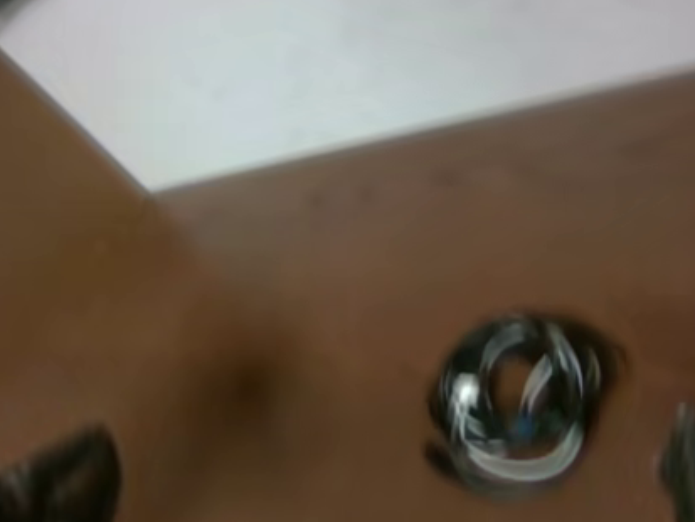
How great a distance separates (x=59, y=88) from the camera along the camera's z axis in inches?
37.56

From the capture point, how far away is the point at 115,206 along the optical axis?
110.6 cm

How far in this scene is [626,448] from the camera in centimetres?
32.4

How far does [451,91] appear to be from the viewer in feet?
2.084

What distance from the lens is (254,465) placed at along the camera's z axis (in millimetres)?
480

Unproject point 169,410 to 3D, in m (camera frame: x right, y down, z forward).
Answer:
(-0.196, 0.165, 0.610)

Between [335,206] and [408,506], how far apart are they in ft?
1.459

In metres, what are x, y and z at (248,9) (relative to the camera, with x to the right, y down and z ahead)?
(-0.119, -0.305, 0.673)

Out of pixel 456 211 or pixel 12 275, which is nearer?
pixel 456 211

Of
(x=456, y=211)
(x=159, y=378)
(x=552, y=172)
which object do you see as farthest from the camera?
(x=159, y=378)

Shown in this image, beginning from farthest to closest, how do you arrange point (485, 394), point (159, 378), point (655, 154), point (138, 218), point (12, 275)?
point (138, 218) > point (12, 275) > point (159, 378) > point (655, 154) > point (485, 394)

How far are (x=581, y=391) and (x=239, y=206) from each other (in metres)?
0.676

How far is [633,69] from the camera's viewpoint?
1.736 ft

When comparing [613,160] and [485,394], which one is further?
[613,160]

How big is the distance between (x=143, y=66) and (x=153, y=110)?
0.079 meters

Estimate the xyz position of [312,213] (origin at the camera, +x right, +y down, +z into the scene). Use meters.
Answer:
(-0.048, -0.067, 0.769)

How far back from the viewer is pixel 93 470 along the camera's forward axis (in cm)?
8.8

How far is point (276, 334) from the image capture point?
1.987 ft

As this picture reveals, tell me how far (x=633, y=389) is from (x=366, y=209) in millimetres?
412

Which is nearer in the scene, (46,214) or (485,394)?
(485,394)

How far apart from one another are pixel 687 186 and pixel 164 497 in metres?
0.545

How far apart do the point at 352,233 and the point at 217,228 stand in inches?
12.42

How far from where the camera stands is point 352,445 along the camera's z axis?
0.440 m
